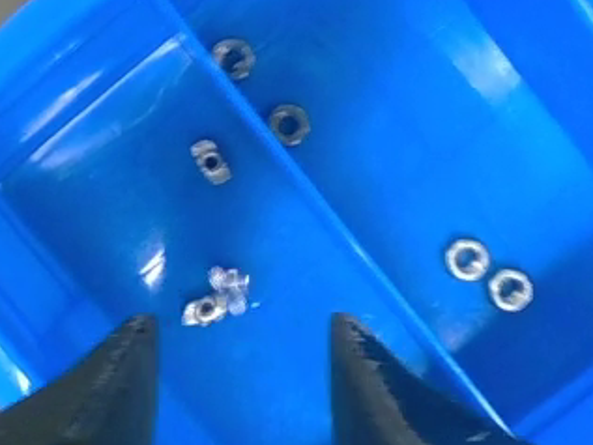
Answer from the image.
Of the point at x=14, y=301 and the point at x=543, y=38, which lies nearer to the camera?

the point at x=14, y=301

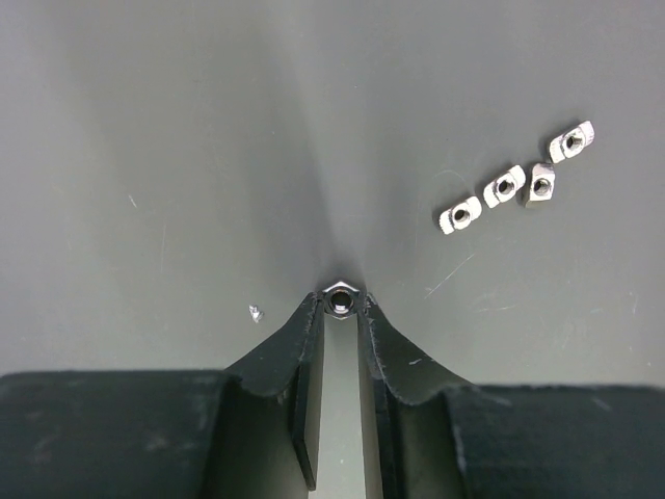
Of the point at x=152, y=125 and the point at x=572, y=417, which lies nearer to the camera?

the point at x=572, y=417

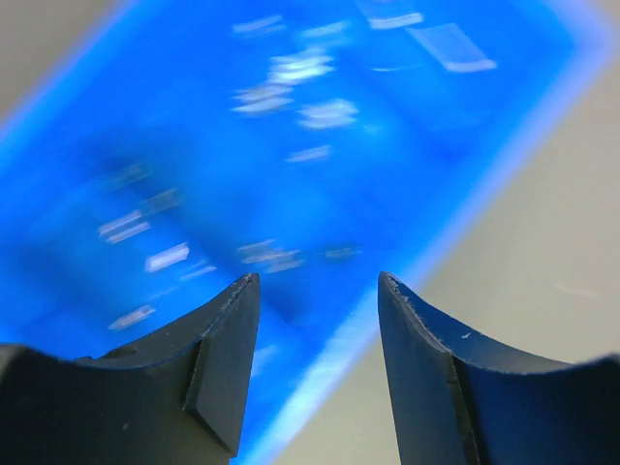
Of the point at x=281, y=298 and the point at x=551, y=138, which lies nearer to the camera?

the point at x=281, y=298

